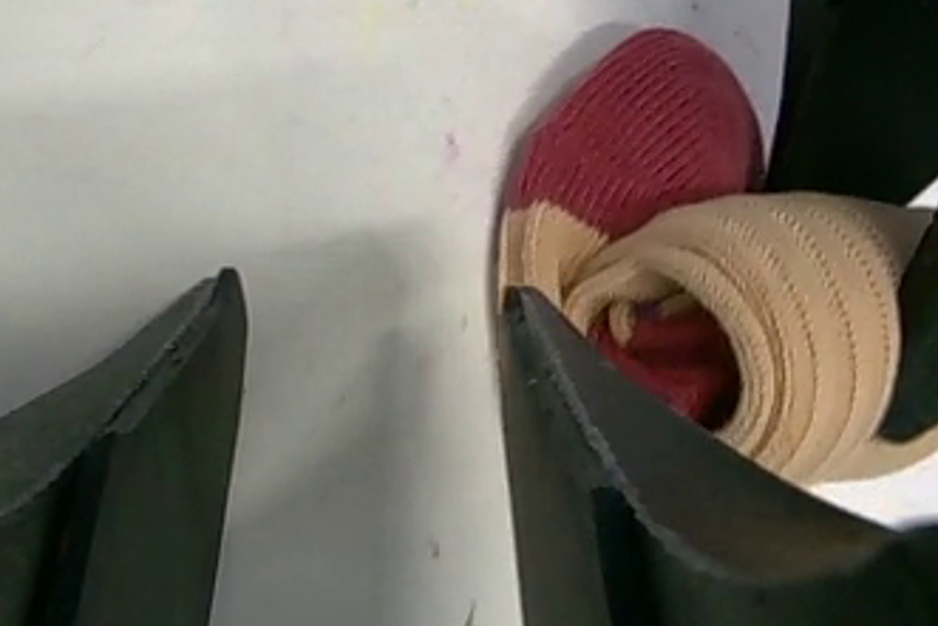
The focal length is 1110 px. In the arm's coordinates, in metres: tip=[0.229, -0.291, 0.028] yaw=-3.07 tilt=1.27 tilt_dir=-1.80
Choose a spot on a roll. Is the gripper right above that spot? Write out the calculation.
Roll: pixel (772, 310)
Where the gripper would land: (291, 317)
Offset right in the image ≈ 0.053 m
Offset up in the image ≈ 0.002 m
Image right, in the arm's axes = (cos(yaw), sin(yaw)) = (cos(-3.07), sin(-3.07)) = (-0.997, -0.072)
Image up, in the arm's axes = (-sin(yaw), cos(yaw)) = (0.072, -0.997)
Move = offset right × image right + offset up × image up = 0.053 × (-0.997, -0.072) + 0.002 × (0.072, -0.997) = (-0.053, -0.006) m
Target = tip + move = (0.229, -0.291) + (-0.053, -0.006) = (0.176, -0.297) m
Length of the move = √((-0.053)² + (-0.006)²) = 0.053 m
Lined up (within 0.02 m)? 0.053 ≥ 0.02, so no
